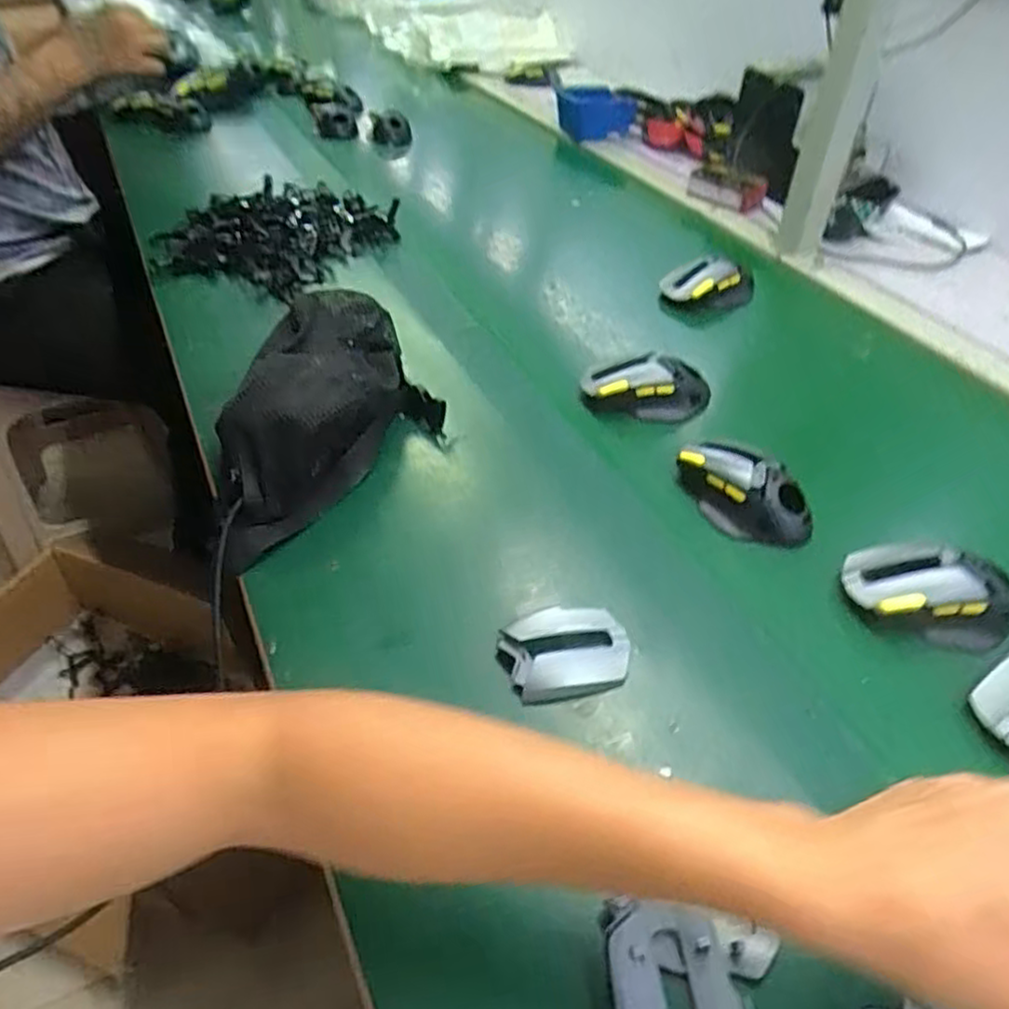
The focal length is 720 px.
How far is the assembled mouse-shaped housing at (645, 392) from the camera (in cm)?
66.4
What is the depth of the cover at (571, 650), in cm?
46.2
